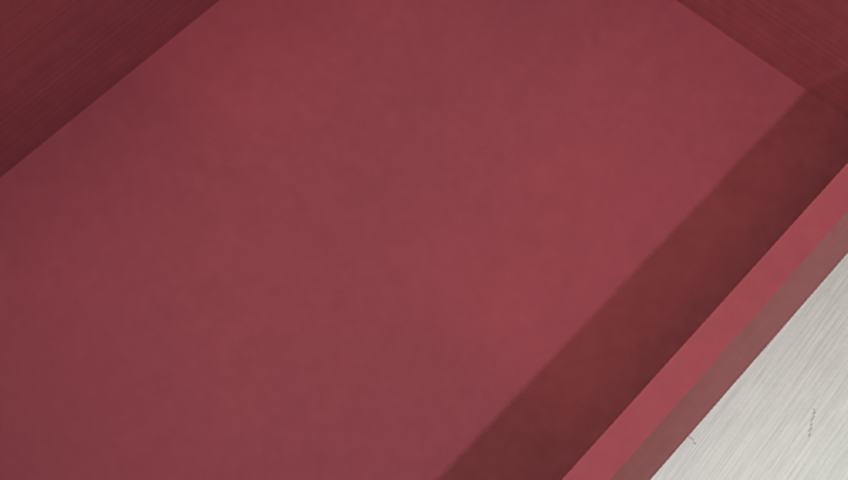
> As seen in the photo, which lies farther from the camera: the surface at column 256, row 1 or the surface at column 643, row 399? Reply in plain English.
The surface at column 256, row 1.
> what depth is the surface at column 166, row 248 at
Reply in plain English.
Its depth is about 34.0 cm.
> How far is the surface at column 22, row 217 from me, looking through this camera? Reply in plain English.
Looks like 34.3 cm.
